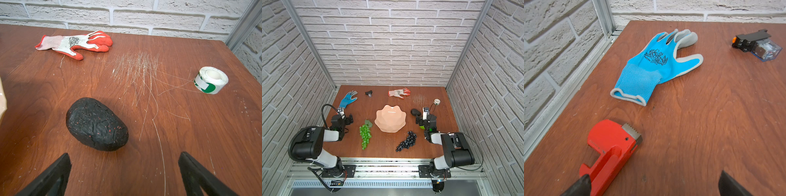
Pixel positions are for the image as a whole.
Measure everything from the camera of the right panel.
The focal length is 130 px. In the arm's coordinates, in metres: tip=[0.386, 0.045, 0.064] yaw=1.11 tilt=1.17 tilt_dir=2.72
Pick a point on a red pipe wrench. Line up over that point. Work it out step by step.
Red pipe wrench: at (609, 145)
Going straight down, the gripper lands at: (660, 190)
Gap right in the image ≈ -0.057 m
Gap up in the image ≈ 0.039 m
Image right, in the arm's axes = (cos(yaw), sin(yaw)) = (cos(1.11), sin(1.11)) = (0.445, 0.896)
Image up, in the arm's axes = (-sin(yaw), cos(yaw)) = (-0.896, 0.445)
Move = gap right · image right + gap up · image up = -0.057 · (0.445, 0.896) + 0.039 · (-0.896, 0.445) = (-0.060, -0.034) m
New position = tip + move = (0.386, 0.045) + (-0.060, -0.034) = (0.326, 0.011) m
Length of the move = √((-0.060)² + (-0.034)²) = 0.069 m
Already lined up (within 0.02 m)? 0.069 ≥ 0.02, so no
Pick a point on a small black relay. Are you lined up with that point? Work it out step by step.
Small black relay: at (757, 45)
Going straight down, the gripper lands at: (660, 190)
Gap right in the image ≈ 0.197 m
Gap up in the image ≈ 0.222 m
Image right, in the arm's axes = (cos(yaw), sin(yaw)) = (cos(1.11), sin(1.11)) = (0.445, 0.896)
Image up, in the arm's axes = (-sin(yaw), cos(yaw)) = (-0.896, 0.445)
Move = gap right · image right + gap up · image up = 0.197 · (0.445, 0.896) + 0.222 · (-0.896, 0.445) = (-0.111, 0.275) m
New position = tip + move = (0.386, 0.045) + (-0.111, 0.275) = (0.275, 0.320) m
Length of the move = √((-0.111)² + 0.275²) = 0.297 m
Lined up (within 0.02 m)? 0.297 ≥ 0.02, so no
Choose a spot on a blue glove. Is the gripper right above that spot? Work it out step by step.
Blue glove: at (654, 69)
Going straight down, the gripper lands at: (660, 190)
Gap right in the image ≈ -0.007 m
Gap up in the image ≈ 0.178 m
Image right, in the arm's axes = (cos(yaw), sin(yaw)) = (cos(1.11), sin(1.11)) = (0.445, 0.896)
Image up, in the arm's axes = (-sin(yaw), cos(yaw)) = (-0.896, 0.445)
Move = gap right · image right + gap up · image up = -0.007 · (0.445, 0.896) + 0.178 · (-0.896, 0.445) = (-0.163, 0.073) m
New position = tip + move = (0.386, 0.045) + (-0.163, 0.073) = (0.223, 0.118) m
Length of the move = √((-0.163)² + 0.073²) = 0.179 m
Lined up (within 0.02 m)? 0.179 ≥ 0.02, so no
